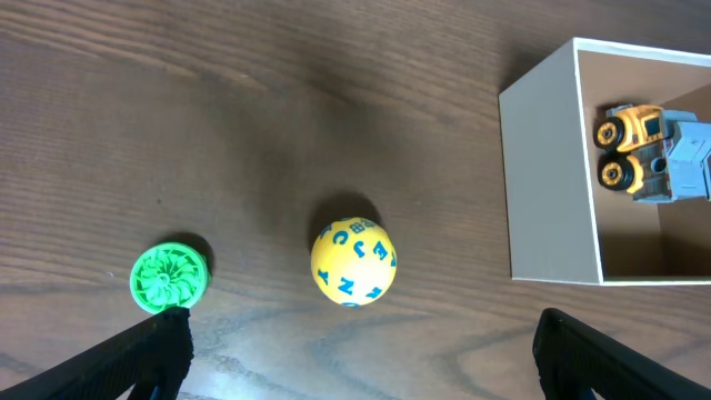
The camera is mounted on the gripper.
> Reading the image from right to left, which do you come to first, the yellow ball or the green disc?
The yellow ball.
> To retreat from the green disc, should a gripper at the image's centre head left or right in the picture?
Right.
